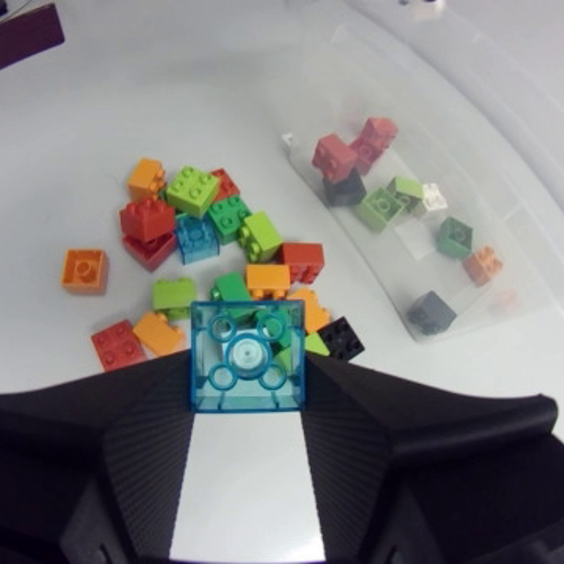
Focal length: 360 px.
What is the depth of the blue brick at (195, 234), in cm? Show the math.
Physical span ≈ 3.6 cm
Edges: (191, 216), (202, 259)
Span in pixels = √((202 - 191)² + (259 - 216)²) = 44 px
Distance = focal length × physical span / span in pixels = 360 × 3.6 / 44 = 29.5 cm
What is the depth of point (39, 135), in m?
0.336
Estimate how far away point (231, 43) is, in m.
0.450
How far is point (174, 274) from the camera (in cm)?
28.3
